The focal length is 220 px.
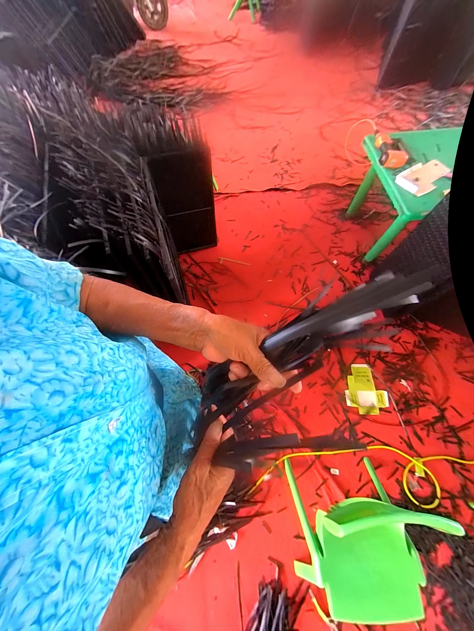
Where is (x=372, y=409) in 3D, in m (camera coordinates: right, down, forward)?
(0.663, 0.460, 1.094)

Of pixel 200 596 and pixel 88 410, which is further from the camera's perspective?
pixel 200 596

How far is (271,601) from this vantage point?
0.822 meters

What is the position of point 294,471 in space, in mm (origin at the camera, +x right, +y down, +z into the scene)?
(257, 692, 991)

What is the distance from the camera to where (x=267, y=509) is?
3.095 ft

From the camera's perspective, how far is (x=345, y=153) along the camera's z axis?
6.040 ft

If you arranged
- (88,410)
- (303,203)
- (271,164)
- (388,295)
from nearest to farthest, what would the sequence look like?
(88,410) < (388,295) < (303,203) < (271,164)

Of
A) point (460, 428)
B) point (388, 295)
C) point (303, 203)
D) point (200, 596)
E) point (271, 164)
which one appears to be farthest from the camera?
point (271, 164)

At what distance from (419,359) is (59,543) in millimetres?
1512

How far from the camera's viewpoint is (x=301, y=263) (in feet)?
4.743

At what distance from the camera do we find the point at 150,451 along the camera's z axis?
0.253m

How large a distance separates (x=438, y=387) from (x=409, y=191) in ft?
3.145

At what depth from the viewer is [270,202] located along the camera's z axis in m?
1.688

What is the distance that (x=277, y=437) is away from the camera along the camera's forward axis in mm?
1013

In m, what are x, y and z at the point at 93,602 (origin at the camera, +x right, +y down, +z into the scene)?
(-0.105, 0.211, 0.164)

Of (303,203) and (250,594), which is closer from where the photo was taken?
(250,594)

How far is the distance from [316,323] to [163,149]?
108.1cm

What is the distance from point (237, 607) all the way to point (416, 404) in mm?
1121

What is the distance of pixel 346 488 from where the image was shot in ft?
3.160

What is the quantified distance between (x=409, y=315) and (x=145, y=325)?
1506mm

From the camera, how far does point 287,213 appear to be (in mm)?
1633

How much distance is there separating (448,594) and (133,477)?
1.418 m
